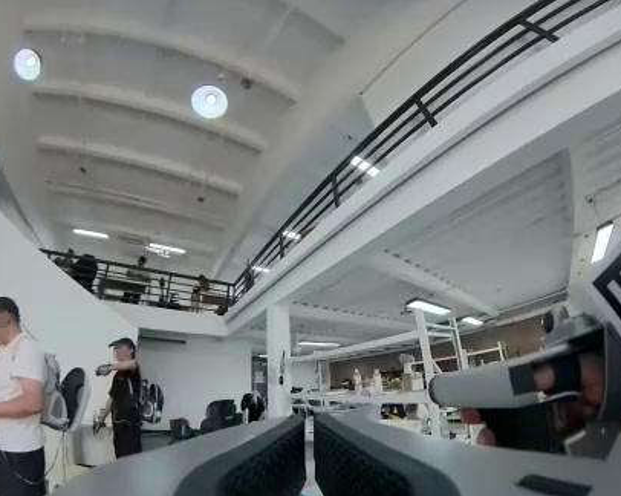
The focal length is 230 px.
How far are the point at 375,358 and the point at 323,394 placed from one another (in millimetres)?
3924

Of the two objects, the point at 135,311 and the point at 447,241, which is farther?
the point at 135,311

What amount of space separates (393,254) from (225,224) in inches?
234.24

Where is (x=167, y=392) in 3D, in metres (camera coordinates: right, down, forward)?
(-3.380, 3.217, 4.133)

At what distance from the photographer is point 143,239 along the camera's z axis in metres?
6.910

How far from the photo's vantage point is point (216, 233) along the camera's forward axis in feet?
25.287

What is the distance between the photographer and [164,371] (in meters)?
4.341

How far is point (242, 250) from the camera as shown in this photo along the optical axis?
732.4cm

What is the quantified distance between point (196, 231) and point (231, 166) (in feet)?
9.470

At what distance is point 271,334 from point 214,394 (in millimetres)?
3505

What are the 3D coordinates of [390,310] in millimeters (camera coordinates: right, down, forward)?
(1696, 1253, 4572)

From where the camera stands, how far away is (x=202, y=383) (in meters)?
4.670

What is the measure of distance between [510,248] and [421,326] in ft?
7.548

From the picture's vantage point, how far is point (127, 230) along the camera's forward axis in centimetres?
648.5

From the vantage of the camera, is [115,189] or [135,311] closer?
[135,311]

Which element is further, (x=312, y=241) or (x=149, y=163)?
(x=149, y=163)

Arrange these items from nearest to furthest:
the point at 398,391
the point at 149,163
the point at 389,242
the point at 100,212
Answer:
the point at 398,391 → the point at 389,242 → the point at 149,163 → the point at 100,212

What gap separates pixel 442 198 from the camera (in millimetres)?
1491

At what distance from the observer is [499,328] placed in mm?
4661

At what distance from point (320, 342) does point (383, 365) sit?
1.784m

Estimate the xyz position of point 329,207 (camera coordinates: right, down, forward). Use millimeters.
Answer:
(235, -506, 2909)

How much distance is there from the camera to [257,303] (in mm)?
3604

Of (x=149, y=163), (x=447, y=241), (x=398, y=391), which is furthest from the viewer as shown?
(x=149, y=163)
